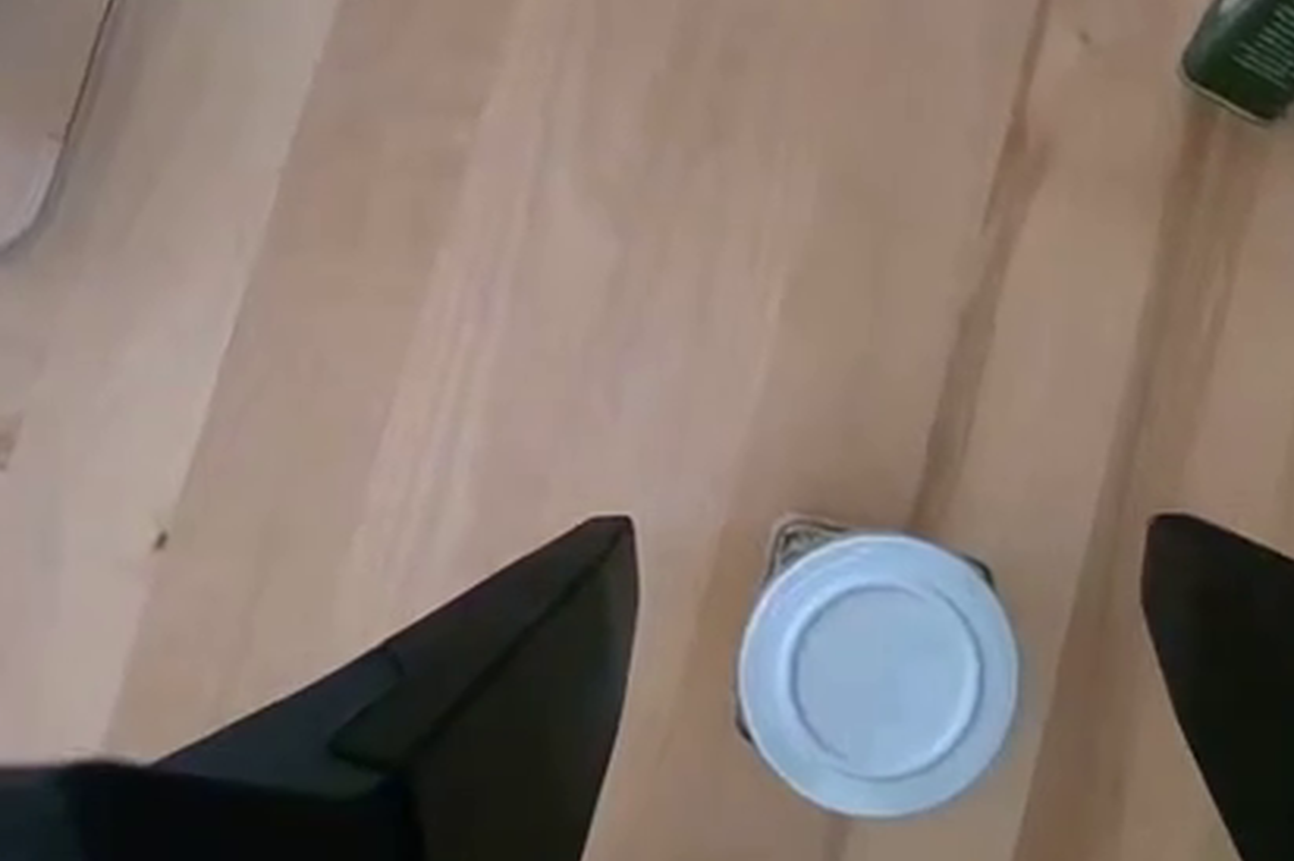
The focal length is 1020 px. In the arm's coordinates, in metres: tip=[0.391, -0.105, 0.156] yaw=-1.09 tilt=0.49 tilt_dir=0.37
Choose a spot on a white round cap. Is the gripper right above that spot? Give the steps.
White round cap: pixel (880, 642)
Where the gripper would land: (833, 564)
Offset right in the image: about 0.008 m
Offset up in the image: about -0.013 m
Image right, in the arm's axes = (cos(yaw), sin(yaw)) = (cos(-1.09), sin(-1.09)) = (0.462, -0.887)
Image up, in the arm's axes = (-sin(yaw), cos(yaw)) = (0.887, 0.462)
Move = offset right * image right + offset up * image up = 0.008 * (0.462, -0.887) + (-0.013) * (0.887, 0.462) = (-0.008, -0.013) m
Target = tip + move = (0.391, -0.105) + (-0.008, -0.013) = (0.383, -0.118) m
Length of the move = sqrt((-0.008)^2 + (-0.013)^2) = 0.015 m
Lined up (within 0.02 m)? 0.015 < 0.02, so yes
